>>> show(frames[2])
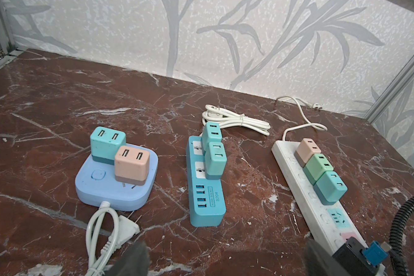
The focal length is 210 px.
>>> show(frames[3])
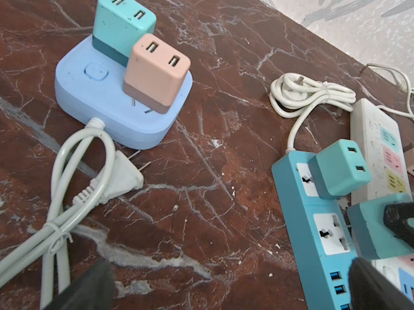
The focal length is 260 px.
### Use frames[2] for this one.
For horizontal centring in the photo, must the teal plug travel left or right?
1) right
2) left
1) right

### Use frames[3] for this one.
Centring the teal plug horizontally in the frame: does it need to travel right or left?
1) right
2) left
2) left

